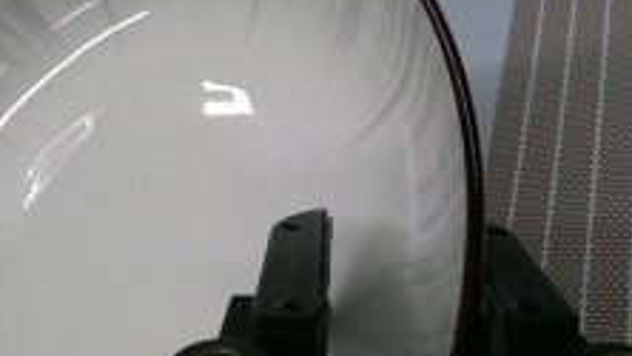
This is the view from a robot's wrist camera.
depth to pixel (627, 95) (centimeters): 21.2
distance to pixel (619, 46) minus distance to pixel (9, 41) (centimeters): 4.4
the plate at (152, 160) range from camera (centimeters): 16.4
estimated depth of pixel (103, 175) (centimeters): 17.0
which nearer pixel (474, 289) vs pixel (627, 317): pixel (474, 289)
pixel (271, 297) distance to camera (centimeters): 7.4
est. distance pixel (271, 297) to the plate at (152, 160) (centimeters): 9.9
